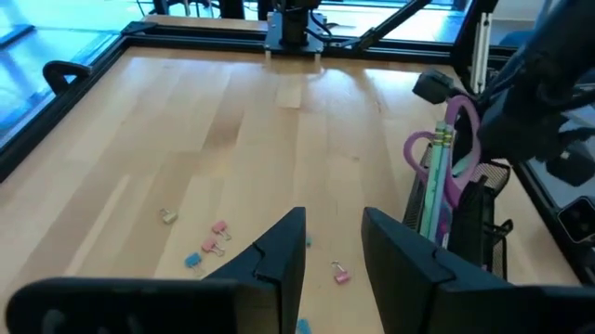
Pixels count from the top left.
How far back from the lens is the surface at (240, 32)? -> approx. 68.8 centimetres
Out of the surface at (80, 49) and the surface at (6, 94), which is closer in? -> the surface at (6, 94)
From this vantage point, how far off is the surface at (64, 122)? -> approx. 47.2 centimetres
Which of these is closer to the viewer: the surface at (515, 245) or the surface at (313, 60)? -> the surface at (515, 245)
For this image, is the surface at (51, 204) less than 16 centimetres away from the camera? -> no
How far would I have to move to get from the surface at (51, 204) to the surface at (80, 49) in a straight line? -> approx. 267.9 centimetres
